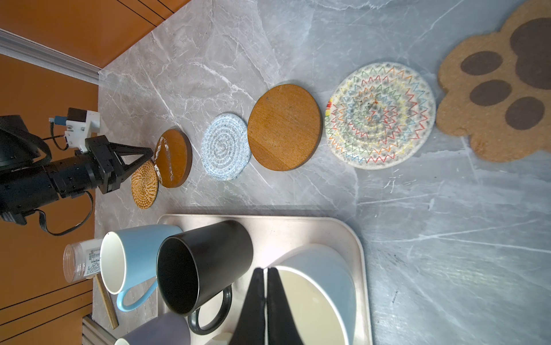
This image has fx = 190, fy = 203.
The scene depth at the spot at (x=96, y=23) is 0.472m.
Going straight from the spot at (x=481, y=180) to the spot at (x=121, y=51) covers 0.812m.
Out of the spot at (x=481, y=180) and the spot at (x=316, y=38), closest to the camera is the spot at (x=481, y=180).
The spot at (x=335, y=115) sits 0.228m from the camera.
